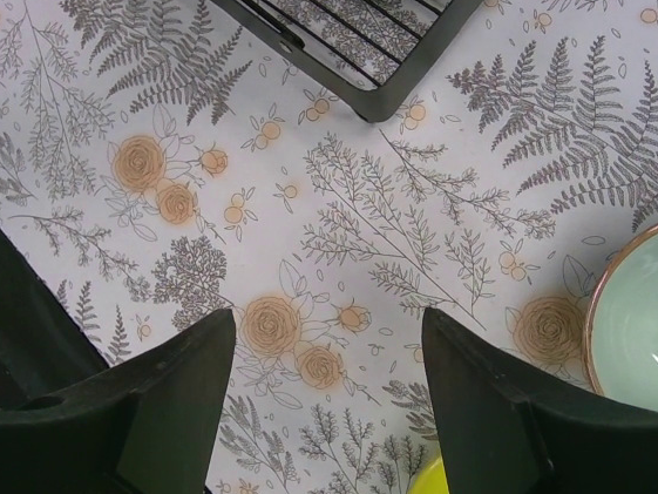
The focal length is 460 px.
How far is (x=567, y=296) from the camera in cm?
26.5

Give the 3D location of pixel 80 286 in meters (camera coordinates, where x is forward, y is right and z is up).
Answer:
(0.327, -0.178, -0.029)

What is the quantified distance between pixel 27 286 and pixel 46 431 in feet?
1.118

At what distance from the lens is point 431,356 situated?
0.136 m

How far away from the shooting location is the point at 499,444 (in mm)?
80

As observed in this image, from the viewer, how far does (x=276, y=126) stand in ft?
0.995

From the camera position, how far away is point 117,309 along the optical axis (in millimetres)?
321

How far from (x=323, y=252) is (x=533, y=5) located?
195mm

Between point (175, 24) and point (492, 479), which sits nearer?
point (492, 479)

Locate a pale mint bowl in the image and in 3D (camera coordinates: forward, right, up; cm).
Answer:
(653,313), at (23.6, 17.0, -3.5)

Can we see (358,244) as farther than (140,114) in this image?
No

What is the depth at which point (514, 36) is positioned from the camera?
27.6 cm

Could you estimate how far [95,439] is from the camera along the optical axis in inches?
2.48

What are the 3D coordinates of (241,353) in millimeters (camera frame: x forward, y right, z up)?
(302, -58, -70)

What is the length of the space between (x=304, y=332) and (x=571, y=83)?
21.9 centimetres

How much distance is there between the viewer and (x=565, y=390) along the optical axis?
0.081 meters

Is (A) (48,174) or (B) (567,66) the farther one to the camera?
(A) (48,174)

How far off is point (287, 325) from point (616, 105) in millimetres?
235
